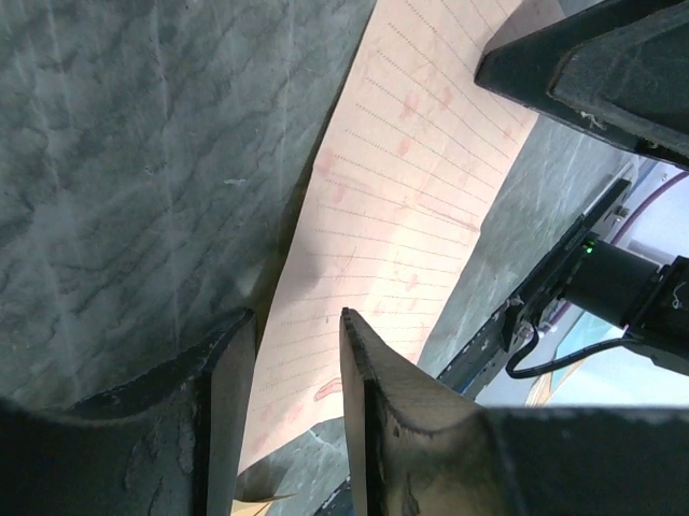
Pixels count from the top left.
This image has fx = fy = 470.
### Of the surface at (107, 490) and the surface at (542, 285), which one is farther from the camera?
the surface at (542, 285)

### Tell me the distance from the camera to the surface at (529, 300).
389 millimetres

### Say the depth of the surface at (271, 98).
117 millimetres

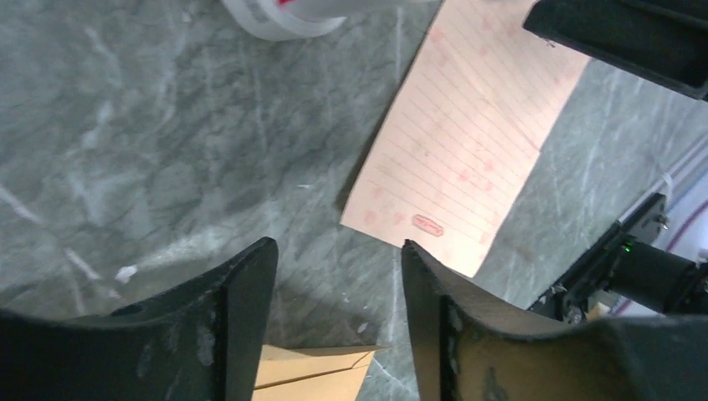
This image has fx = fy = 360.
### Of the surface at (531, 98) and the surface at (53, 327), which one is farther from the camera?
the surface at (531, 98)

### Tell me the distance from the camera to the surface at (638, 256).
375 millimetres

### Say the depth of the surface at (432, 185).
227 millimetres

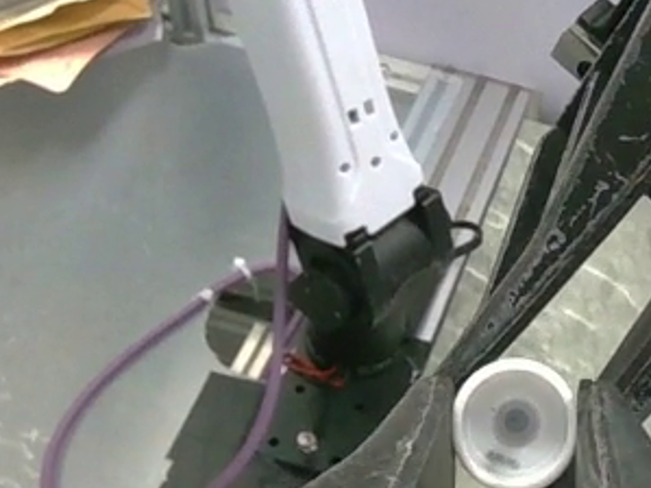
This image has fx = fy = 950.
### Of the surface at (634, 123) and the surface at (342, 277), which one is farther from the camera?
the surface at (342, 277)

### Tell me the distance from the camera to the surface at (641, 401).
153 millimetres

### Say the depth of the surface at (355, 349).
597 millimetres

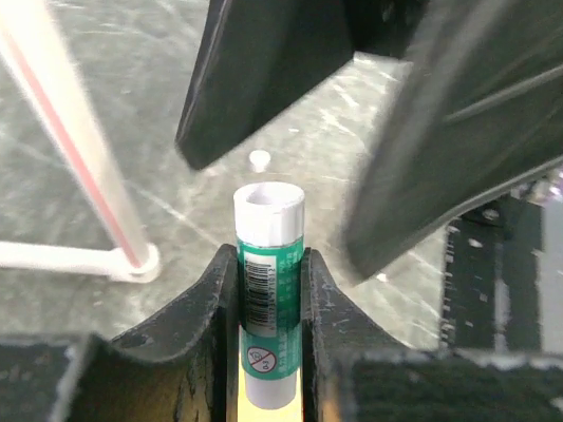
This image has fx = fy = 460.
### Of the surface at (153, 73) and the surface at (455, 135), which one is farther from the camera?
the surface at (153, 73)

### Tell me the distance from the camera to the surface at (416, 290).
519 millimetres

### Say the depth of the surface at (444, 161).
90 millimetres

